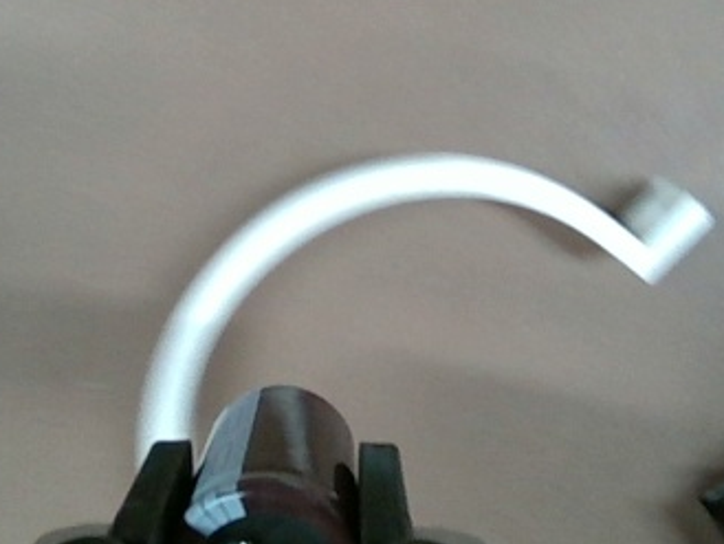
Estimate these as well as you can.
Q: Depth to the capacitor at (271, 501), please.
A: 5 in
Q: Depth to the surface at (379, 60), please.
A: 9 in
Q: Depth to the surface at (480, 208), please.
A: 10 in
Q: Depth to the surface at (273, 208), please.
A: 10 in
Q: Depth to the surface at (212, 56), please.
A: 9 in
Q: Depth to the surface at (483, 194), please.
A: 9 in
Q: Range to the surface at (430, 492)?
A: 10 in
